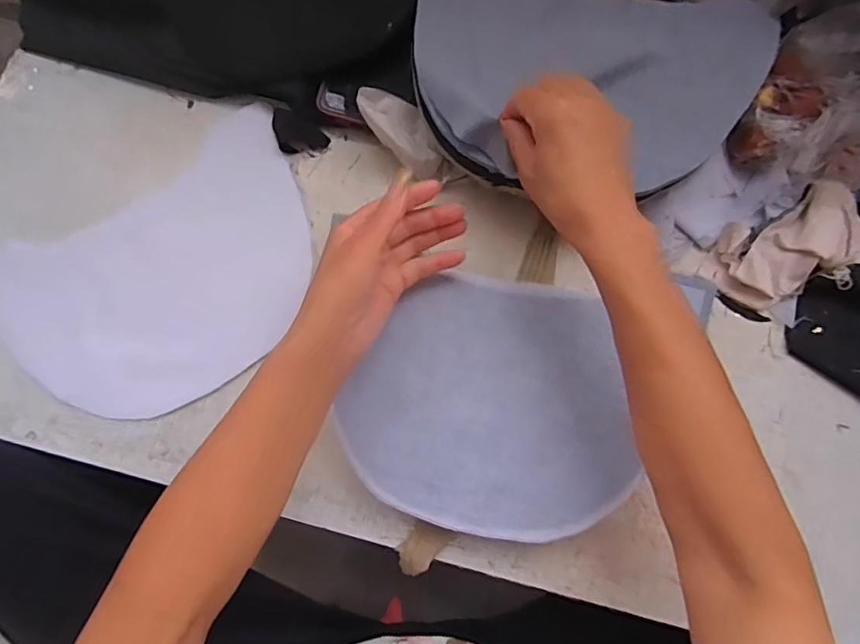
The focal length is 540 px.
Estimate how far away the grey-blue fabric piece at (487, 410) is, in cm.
39.4
